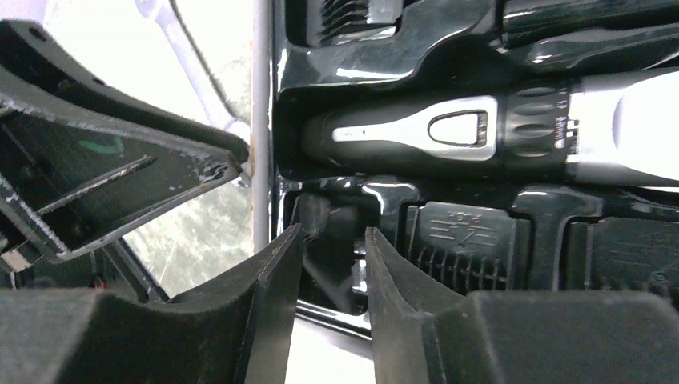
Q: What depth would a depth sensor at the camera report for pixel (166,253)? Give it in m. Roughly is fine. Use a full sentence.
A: From where the picture was taken, pixel (166,253) is about 0.33 m away.
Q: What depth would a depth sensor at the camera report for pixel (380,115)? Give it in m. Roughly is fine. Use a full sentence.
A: From where the picture was taken, pixel (380,115) is about 0.15 m away.
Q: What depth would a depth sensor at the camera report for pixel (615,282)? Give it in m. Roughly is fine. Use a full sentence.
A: From where the picture was taken, pixel (615,282) is about 0.11 m away.
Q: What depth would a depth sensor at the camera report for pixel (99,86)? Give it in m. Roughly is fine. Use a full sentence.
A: From where the picture was taken, pixel (99,86) is about 0.17 m away.
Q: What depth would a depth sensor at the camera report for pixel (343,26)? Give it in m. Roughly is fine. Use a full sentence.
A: From where the picture was taken, pixel (343,26) is about 0.16 m away.
